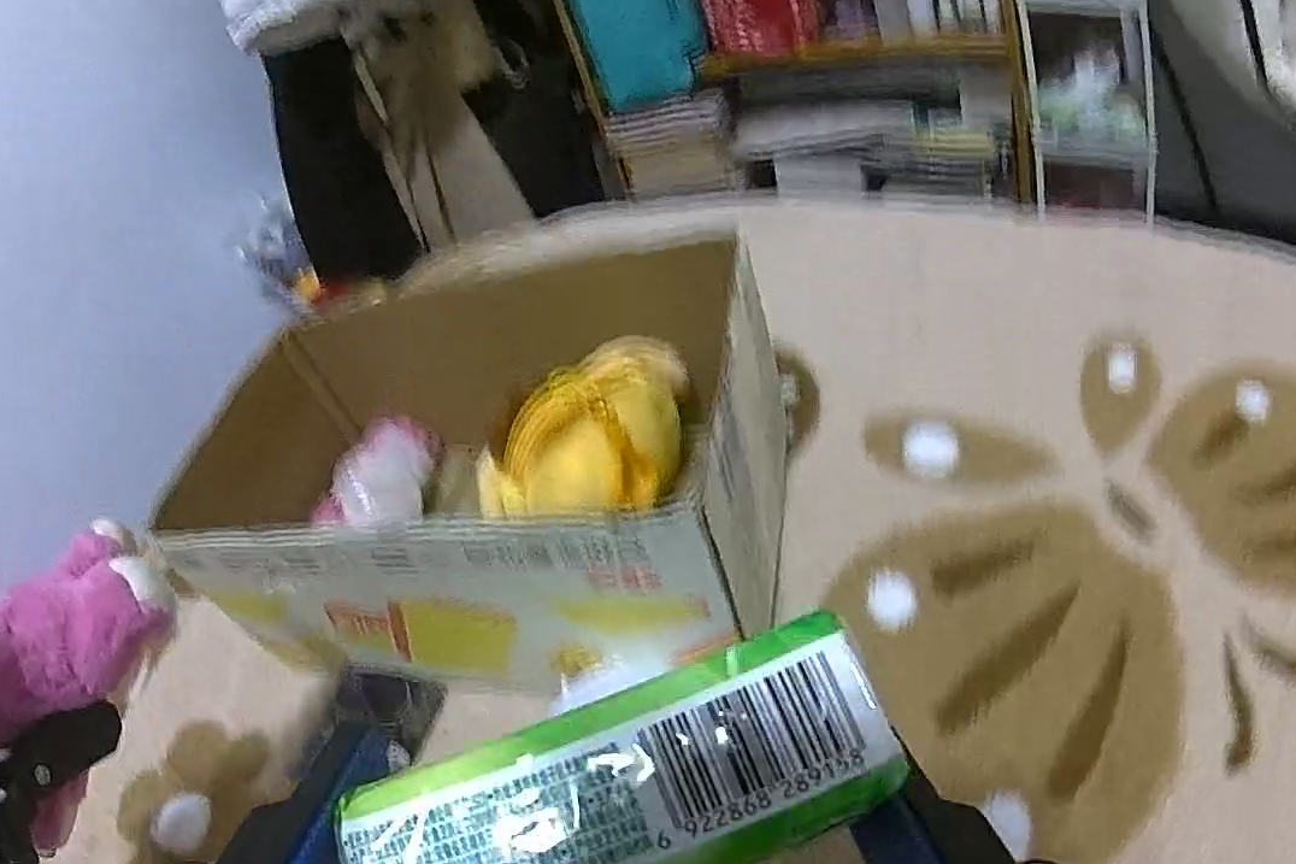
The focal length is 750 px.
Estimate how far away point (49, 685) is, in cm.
15.9
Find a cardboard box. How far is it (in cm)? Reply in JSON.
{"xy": [520, 604], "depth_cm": 24.4}
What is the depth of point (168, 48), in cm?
94.0
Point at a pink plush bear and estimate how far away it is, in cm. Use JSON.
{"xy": [59, 642], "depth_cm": 16.2}
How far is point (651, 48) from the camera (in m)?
0.96
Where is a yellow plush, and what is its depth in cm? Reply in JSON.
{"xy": [594, 441], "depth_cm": 29.6}
